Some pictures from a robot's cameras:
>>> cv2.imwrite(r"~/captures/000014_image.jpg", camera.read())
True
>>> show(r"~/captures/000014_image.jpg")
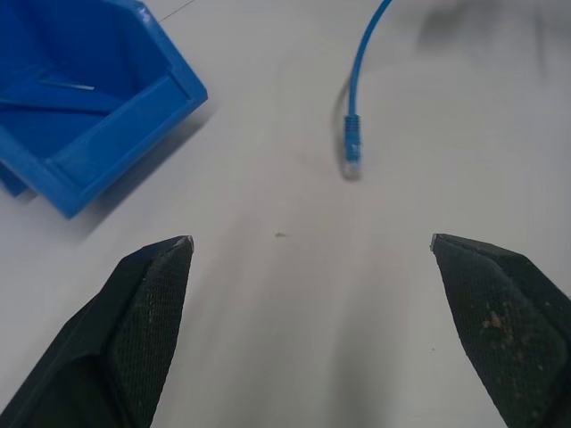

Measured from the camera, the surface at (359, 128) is 9.3 inches away.
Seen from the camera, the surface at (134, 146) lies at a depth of 7.6 inches.
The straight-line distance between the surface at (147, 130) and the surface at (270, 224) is 3.5 inches.
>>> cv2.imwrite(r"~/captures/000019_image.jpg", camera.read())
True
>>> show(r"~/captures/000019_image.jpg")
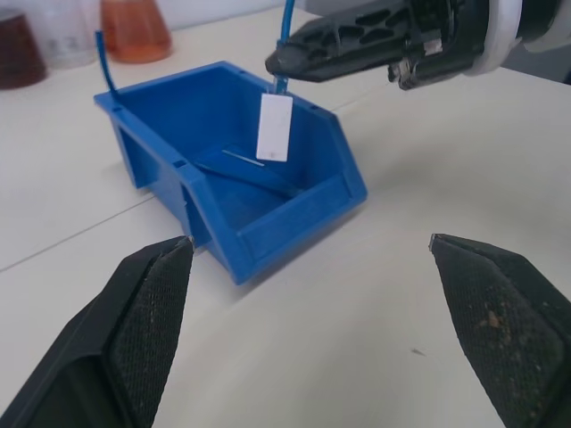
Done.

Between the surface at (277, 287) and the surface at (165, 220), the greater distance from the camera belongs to the surface at (165, 220).
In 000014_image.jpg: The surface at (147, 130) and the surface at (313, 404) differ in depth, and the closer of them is the surface at (313, 404).
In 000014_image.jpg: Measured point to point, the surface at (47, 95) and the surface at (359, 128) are 9.5 inches apart.
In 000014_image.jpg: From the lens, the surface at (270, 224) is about 8.2 inches away.
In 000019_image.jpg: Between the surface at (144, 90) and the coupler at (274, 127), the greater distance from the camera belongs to the surface at (144, 90).
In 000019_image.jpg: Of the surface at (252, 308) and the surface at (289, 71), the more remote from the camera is the surface at (252, 308).
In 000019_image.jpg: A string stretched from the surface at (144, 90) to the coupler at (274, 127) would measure 4.8 inches.
